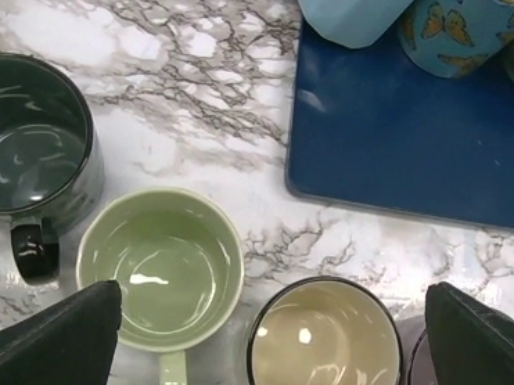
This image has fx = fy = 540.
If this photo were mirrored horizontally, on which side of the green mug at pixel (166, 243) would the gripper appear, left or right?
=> Left.
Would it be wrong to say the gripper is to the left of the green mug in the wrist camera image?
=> Yes.
